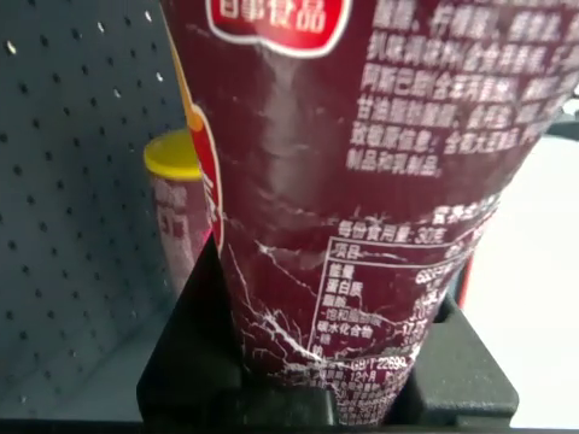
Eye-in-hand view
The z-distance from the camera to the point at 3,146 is 245 millimeters.
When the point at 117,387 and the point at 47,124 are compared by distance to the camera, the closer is the point at 47,124.
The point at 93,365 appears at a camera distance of 351 millimeters.
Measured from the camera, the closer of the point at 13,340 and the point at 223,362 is the point at 223,362.
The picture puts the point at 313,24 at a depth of 38 millimeters.
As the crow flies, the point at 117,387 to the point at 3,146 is 226 millimeters.
